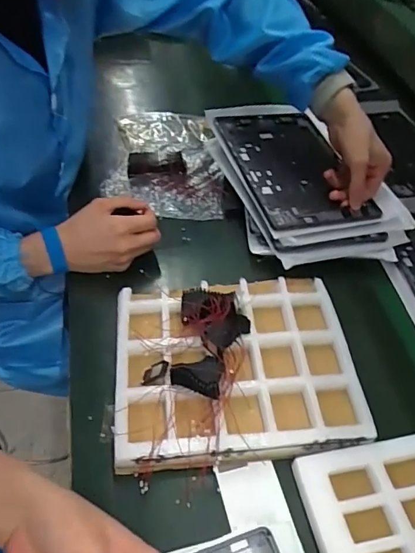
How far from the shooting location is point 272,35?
61.2 cm

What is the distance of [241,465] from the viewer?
1.468 feet

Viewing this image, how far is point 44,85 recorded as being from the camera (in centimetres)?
50.1

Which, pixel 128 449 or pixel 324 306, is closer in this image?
pixel 128 449

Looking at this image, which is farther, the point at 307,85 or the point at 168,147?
the point at 168,147

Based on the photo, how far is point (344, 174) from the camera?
66.4 cm

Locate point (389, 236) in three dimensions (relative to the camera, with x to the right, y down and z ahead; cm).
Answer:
(24.7, -5.4, 62.9)

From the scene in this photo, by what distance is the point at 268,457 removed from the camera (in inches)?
17.40

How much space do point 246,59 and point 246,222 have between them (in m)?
0.23

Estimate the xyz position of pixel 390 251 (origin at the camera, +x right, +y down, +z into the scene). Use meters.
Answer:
(0.250, -0.034, 0.633)

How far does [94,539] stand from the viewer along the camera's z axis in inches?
12.98

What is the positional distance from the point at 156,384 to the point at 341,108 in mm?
414

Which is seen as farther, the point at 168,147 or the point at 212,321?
the point at 168,147

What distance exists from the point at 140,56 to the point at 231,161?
1.650 feet

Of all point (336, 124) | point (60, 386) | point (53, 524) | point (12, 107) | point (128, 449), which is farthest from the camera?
point (60, 386)

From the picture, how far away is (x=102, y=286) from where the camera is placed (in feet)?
1.92

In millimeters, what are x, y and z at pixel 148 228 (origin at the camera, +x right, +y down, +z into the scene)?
(-74, -60, 581)

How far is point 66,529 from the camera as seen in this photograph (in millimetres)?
330

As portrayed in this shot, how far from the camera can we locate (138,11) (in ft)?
1.95

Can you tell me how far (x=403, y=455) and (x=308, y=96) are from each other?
46.5 cm

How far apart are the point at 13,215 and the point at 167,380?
269 millimetres

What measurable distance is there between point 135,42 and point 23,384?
2.548 ft

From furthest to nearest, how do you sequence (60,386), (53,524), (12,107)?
(60,386)
(12,107)
(53,524)
